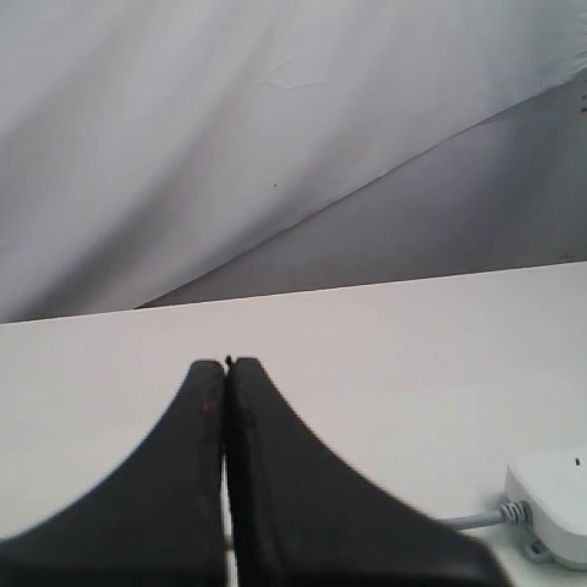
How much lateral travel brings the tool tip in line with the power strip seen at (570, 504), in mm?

right: 193 mm

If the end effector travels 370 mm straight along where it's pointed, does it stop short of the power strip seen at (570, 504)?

no

